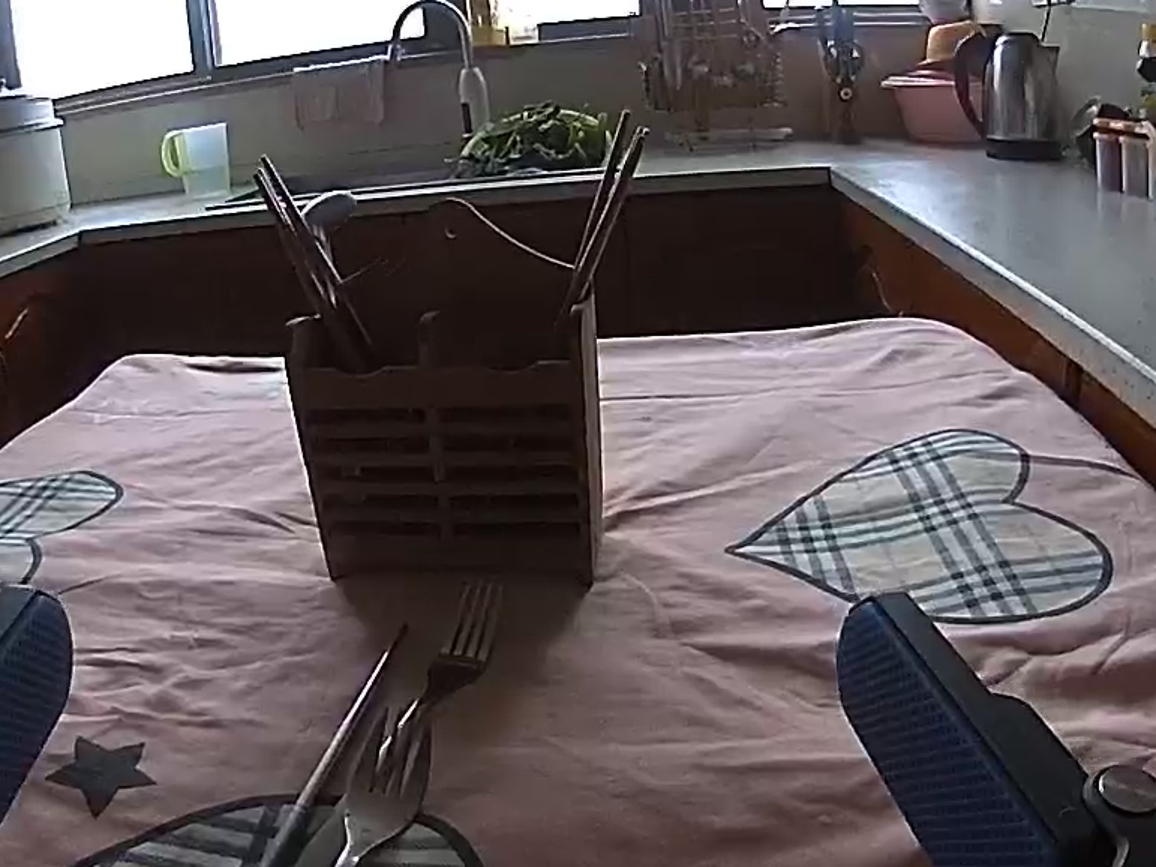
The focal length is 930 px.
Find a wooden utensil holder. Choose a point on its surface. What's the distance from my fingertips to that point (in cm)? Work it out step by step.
Where the fingertips would meet: at (455, 580), depth ≈ 12.9 cm
Wooden utensil holder: at (432, 464), depth ≈ 44.4 cm
Ahead = object depth - fingertip depth = 44.4 - 12.9 = 31.5 cm
Right of the fingertips ≈ -0.9 cm
Down from the fingertips ≈ 3.0 cm
Straight-line distance = √(ahead² + right² + down²) = √(31.5² + (-0.9)² + 3.0²) = 31.7 cm
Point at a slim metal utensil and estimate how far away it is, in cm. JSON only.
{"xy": [392, 776], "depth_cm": 31.8}
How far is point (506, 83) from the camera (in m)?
2.021
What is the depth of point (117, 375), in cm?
85.2
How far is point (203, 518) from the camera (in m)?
0.547
